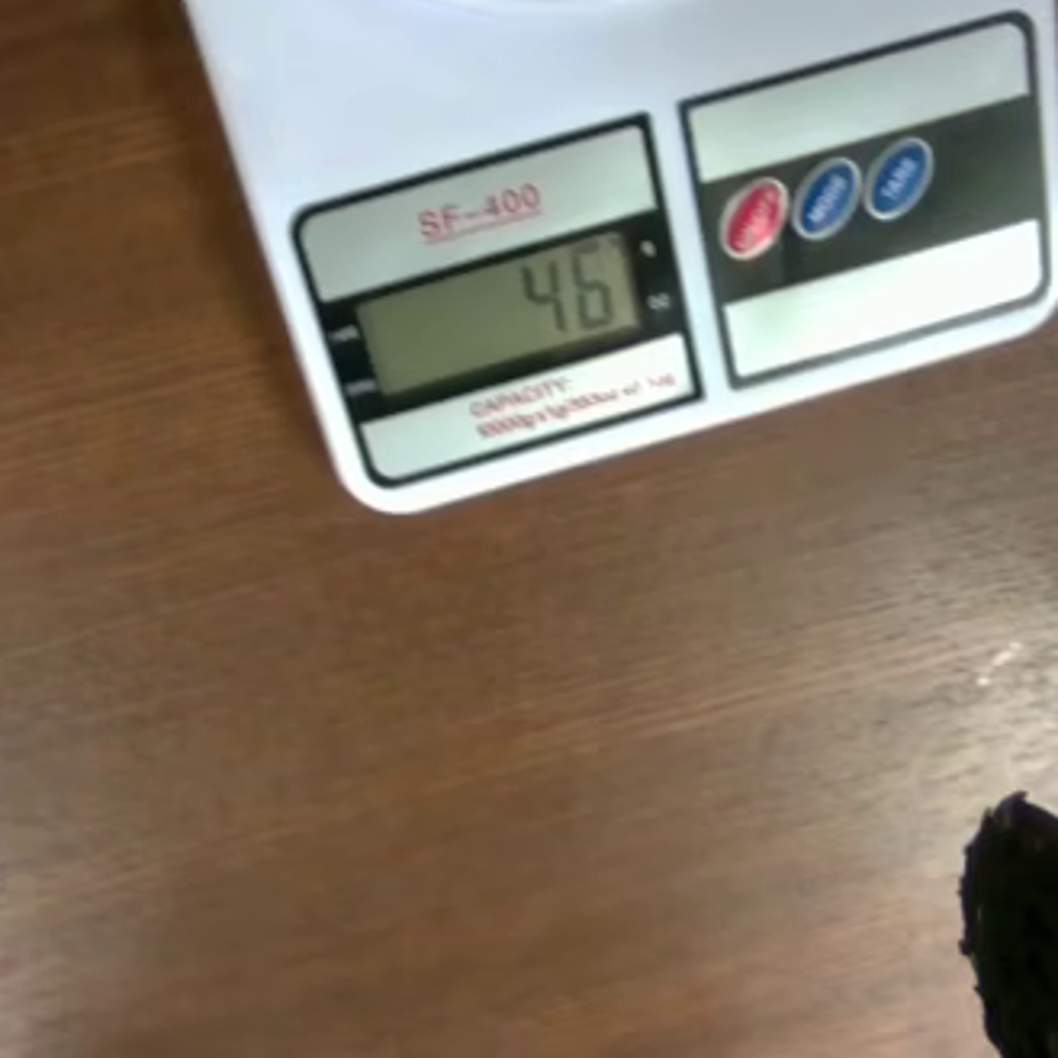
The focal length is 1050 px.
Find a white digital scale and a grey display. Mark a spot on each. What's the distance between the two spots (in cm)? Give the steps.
White digital scale: pixel (647, 143), depth ≈ 19.0 cm
Grey display: pixel (548, 300), depth ≈ 19.8 cm
Gap in the image plane ≈ 3.3 cm
Depth gap = 19.8 - 19.0 = 0.8 cm
Distance = √(gap in the image plane² + depth gap²) = √(3.3² + 0.8²) = 3.4 cm
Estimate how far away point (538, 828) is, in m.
0.24
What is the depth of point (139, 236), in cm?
20.7
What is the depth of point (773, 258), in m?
0.20
